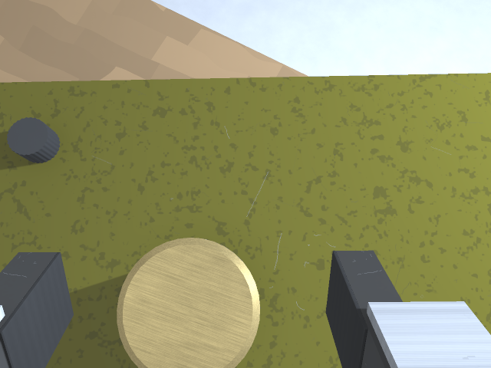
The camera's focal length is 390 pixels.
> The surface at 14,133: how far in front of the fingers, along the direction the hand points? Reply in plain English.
Roughly 22 cm ahead of the tips.
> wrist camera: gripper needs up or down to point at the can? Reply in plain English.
In the picture, down.
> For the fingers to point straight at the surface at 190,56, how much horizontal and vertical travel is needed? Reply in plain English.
Adjust 3 cm left and 3 cm up.
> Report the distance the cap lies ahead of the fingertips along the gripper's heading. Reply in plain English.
Approx. 21 cm.
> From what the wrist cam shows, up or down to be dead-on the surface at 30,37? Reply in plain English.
Move up in the image.
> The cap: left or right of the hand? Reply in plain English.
Easy: left.
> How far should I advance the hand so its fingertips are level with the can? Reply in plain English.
Roughly 7 cm ahead of the tips.
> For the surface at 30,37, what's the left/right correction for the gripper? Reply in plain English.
About 18 cm left.
